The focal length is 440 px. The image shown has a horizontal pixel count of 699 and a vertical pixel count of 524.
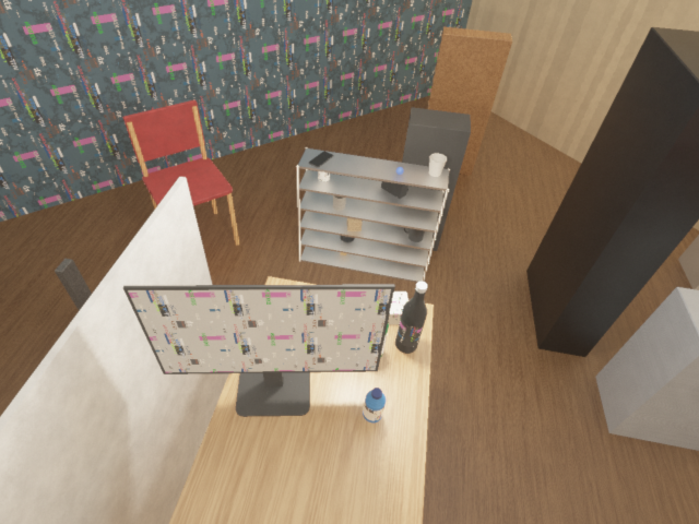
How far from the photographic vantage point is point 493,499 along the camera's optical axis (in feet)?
6.510

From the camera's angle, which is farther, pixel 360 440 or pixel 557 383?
pixel 557 383

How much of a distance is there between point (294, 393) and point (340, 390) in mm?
142

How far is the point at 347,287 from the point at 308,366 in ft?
1.163

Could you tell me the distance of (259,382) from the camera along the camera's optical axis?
4.467ft

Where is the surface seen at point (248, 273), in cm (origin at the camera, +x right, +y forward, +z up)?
(-64.7, 281.1, -7.3)

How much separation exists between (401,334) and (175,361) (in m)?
0.683

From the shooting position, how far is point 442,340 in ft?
8.378

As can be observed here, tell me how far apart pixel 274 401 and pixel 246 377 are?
0.123m

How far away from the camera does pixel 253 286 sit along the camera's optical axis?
1004mm

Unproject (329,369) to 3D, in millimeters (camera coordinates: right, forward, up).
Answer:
(-60, 1280, -310)

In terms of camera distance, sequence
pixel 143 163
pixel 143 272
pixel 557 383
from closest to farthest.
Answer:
pixel 143 272
pixel 557 383
pixel 143 163

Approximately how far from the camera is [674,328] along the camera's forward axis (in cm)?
189.0

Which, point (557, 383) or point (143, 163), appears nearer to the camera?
point (557, 383)

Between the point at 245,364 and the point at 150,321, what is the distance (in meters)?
0.291

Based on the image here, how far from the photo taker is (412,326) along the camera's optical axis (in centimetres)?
137.4

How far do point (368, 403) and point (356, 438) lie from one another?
116 mm

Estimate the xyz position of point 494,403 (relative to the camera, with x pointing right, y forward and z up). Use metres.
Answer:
(0.735, 2.304, -0.721)

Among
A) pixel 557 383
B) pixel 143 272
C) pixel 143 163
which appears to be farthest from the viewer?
pixel 143 163

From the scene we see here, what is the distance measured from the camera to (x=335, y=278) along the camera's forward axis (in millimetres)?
2825

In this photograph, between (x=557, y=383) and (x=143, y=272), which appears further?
(x=557, y=383)

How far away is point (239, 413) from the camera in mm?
1290

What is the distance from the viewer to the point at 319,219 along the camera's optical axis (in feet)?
9.021
